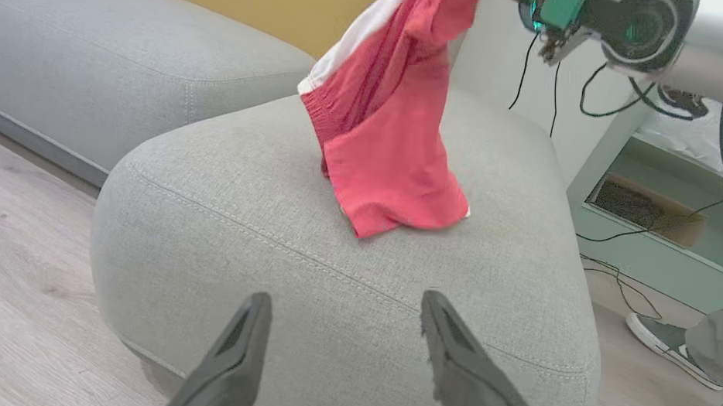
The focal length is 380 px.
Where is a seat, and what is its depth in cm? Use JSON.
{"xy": [328, 245], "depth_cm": 34.3}
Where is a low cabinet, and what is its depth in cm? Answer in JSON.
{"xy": [675, 222], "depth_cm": 128.1}
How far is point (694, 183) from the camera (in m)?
1.24
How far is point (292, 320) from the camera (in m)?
0.34
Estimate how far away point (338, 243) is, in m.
0.34
